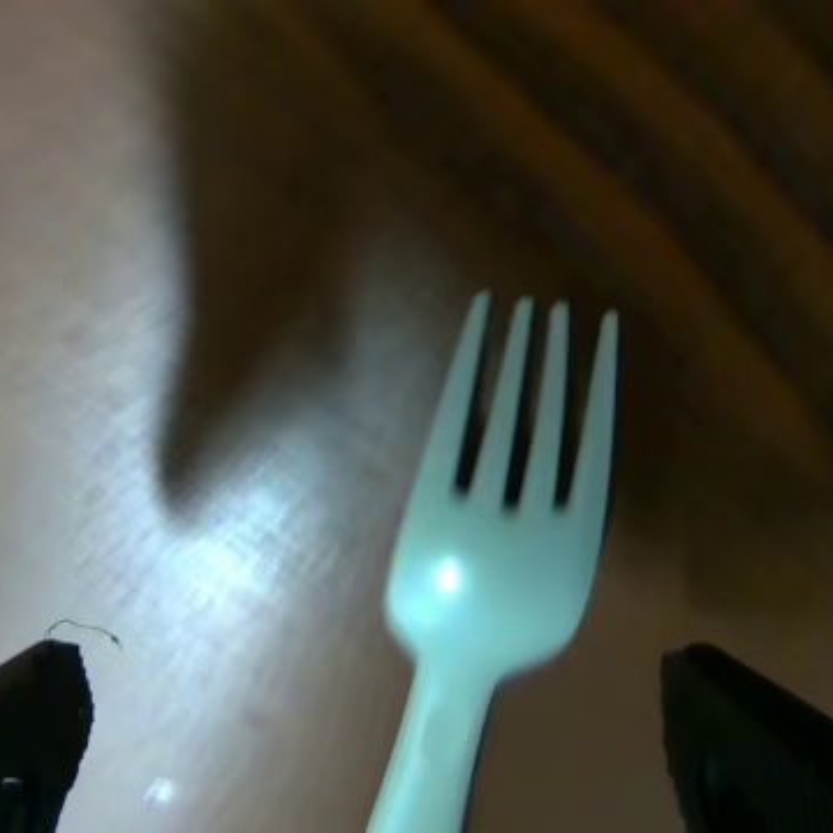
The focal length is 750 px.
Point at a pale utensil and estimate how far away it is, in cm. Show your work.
Location: (491, 558)
Opposite edges: (394, 553), (589, 592)
Size in the image = sqrt((589 - 394)^2 + (592 - 553)^2) = 199 px
Physical size ≈ 2.5 cm
Distance = focal length * physical size / size in the image = 750 * 2.5 / 199 = 9.4 cm
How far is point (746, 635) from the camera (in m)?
0.109
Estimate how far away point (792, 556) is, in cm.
10.2
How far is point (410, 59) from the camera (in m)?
0.079
